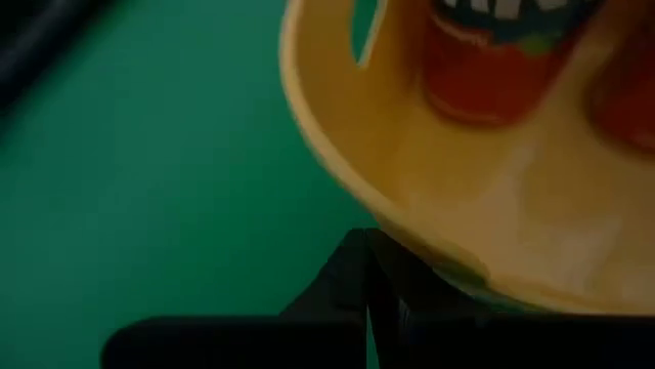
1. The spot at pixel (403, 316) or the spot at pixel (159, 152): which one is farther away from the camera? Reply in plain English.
Measured from the camera, the farther of the spot at pixel (403, 316) and the spot at pixel (159, 152) is the spot at pixel (159, 152).
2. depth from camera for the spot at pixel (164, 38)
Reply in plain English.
The distance between the lens and the spot at pixel (164, 38) is 261 mm.
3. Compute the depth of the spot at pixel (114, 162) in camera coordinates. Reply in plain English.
The estimated depth of the spot at pixel (114, 162) from the camera is 234 mm.
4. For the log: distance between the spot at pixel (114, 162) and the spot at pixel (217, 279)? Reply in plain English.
Measured point to point, the spot at pixel (114, 162) and the spot at pixel (217, 279) are 121 mm apart.
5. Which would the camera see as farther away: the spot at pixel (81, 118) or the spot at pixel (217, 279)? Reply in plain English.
Comparing the spot at pixel (217, 279) and the spot at pixel (81, 118), the more distant object is the spot at pixel (81, 118).
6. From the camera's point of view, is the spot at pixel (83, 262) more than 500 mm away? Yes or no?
no
